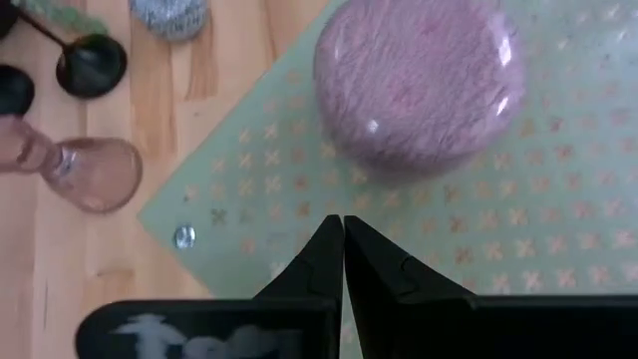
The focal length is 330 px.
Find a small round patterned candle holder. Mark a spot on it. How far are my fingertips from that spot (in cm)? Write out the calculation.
Where the fingertips would meet: at (350, 235), depth ≈ 10.9 cm
Small round patterned candle holder: at (173, 18), depth ≈ 27.8 cm
Ahead = object depth - fingertip depth = 27.8 - 10.9 = 16.9 cm
Right of the fingertips ≈ -13.5 cm
Down from the fingertips ≈ -15.7 cm
Total distance = √(ahead² + right² + down²) = √(16.9² + (-13.5)² + (-15.7)²) = 26.7 cm
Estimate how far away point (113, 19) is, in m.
0.326
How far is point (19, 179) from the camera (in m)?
0.296
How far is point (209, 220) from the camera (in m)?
0.130
